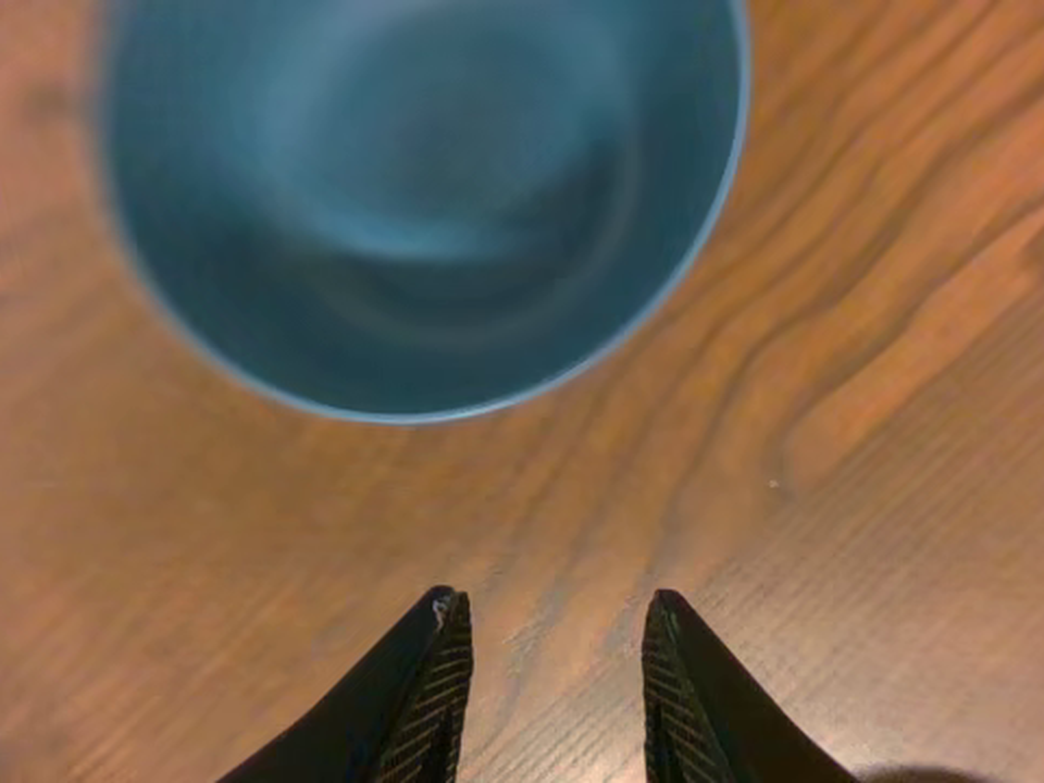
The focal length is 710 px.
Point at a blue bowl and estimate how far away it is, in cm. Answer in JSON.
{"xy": [416, 175], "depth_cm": 23.5}
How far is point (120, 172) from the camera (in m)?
0.182
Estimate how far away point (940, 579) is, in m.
0.219
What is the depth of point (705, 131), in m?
0.187
